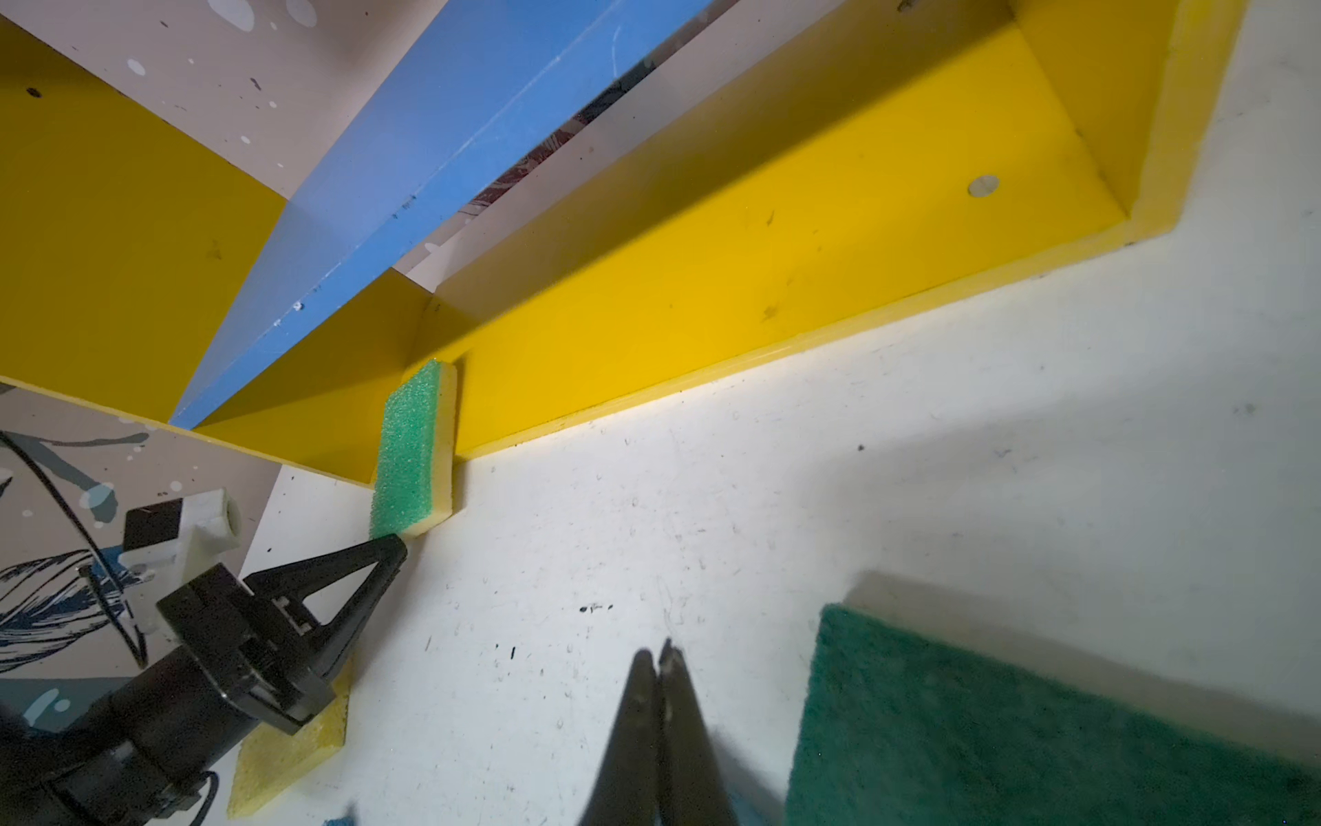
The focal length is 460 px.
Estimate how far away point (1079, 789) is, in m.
0.103
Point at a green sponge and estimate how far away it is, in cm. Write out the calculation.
Location: (415, 460)
Opposite edges: (410, 537), (417, 372)
Span in pixels = √((417 - 410)² + (537 - 372)²) = 165 px
Physical span ≈ 12.4 cm
Distance from the camera = focal length × physical span / span in pixels = 460 × 12.4 / 165 = 34.6 cm
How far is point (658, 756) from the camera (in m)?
0.067
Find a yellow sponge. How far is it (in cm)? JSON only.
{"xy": [277, 758], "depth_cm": 31.5}
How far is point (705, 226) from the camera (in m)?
0.264
